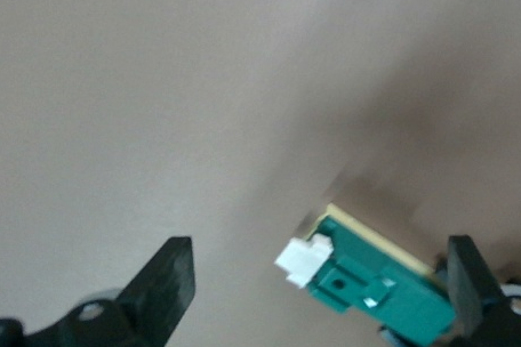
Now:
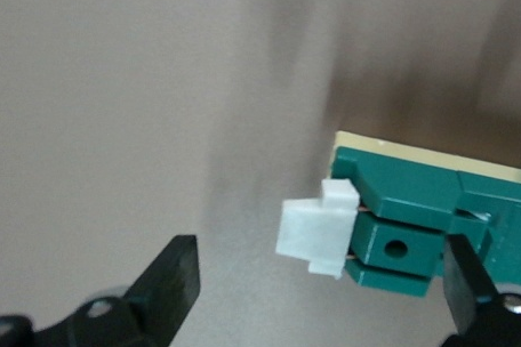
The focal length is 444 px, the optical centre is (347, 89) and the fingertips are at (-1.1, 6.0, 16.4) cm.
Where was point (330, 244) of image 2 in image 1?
[306, 269]
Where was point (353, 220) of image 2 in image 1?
[323, 261]
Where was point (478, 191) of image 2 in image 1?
[393, 268]
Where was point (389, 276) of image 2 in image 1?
[328, 297]
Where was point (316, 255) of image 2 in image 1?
[296, 271]
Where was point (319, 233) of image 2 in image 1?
[302, 261]
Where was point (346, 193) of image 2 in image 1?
[326, 246]
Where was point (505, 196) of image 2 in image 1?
[405, 277]
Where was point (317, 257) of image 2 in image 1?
[295, 272]
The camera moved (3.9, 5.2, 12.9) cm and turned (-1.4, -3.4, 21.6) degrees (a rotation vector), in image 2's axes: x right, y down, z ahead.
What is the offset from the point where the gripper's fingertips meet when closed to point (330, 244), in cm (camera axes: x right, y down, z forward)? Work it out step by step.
In image 1: (306, 269)
Lens distortion: small
Without the rotation = (306, 269) rotated by (1.4, 3.4, -21.6) degrees = (399, 254)
Disparity in x = 399 - 330 = 69 px
Pixels from centre = 399 - 347 = 52 px
Depth = (focal length × move right - pixels from centre × move ahead) / disparity = (444 × 3.9 - 52 × 12.9) / 69 = (1731.6 - 670.8) / 69 = 1060.8 / 69 = 15.4 cm
Right of the camera = (x - centre x) × depth / focal length = (330 - 347) × 15.4 / 444 = -0.6 cm
Down from the camera = (y - centre y) × depth / focal length = (244 - 89) × 15.4 / 444 = 5.4 cm
Offset = (right, down, depth) - fingertips = (-0.6, 5.4, 15.4) - (-1.1, 6.0, 16.4) = (0.5, -0.6, -1.0) cm
Would the fingertips close on that exact spot? yes
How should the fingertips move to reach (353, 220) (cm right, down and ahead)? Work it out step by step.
In image 1: (323, 261)
Lens distortion: small
Without the rotation = (323, 261) rotated by (1.4, 3.4, -21.6) degrees = (411, 241)
Disparity in x = 411 - 353 = 58 px
Pixels from centre = 411 - 347 = 64 px
Depth = (focal length × move right - pixels from centre × move ahead) / disparity = (444 × 3.9 - 64 × 12.9) / 58 = (1731.6 - 825.6) / 58 = 906 / 58 = 15.6 cm
Right of the camera = (x - centre x) × depth / focal length = (353 - 347) × 15.6 / 444 = 0.2 cm
Down from the camera = (y - centre y) × depth / focal length = (220 - 89) × 15.6 / 444 = 4.6 cm
Offset = (right, down, depth) - fingertips = (0.2, 4.6, 15.6) - (-1.1, 6.0, 16.4) = (1.3, -1.4, -0.8) cm
Would the fingertips close on that exact spot? maybe
